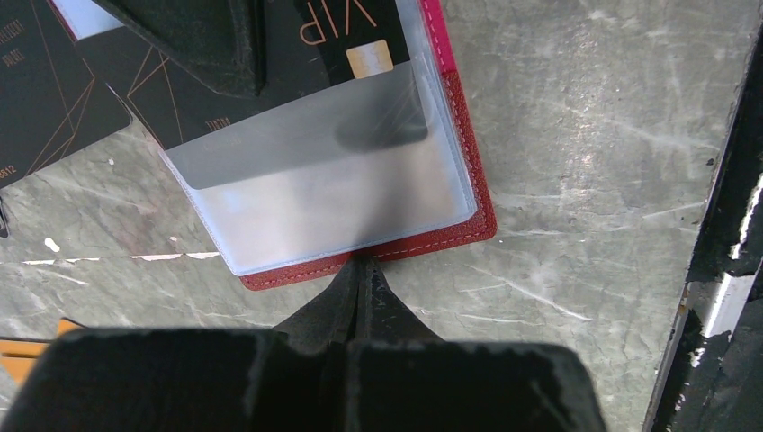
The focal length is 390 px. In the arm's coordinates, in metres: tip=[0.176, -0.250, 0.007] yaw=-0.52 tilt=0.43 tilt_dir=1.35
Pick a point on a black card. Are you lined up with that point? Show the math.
Black card: pixel (62, 112)
Spot straight below the gripper: (365, 260)
Offset right in the picture ≈ -0.107 m
Offset up in the picture ≈ 0.054 m
Picture right, in the arm's axes = (cos(yaw), sin(yaw)) = (cos(-0.52), sin(-0.52)) = (0.868, -0.497)
Picture up, in the arm's axes = (-sin(yaw), cos(yaw)) = (0.497, 0.868)
Move = offset right × picture right + offset up × picture up = -0.107 × (0.868, -0.497) + 0.054 × (0.497, 0.868) = (-0.066, 0.100) m
New position = tip + move = (0.176, -0.250) + (-0.066, 0.100) = (0.110, -0.150) m
Length of the move = √((-0.066)² + 0.100²) = 0.120 m
Lined up (within 0.02 m)? 0.120 ≥ 0.02, so no
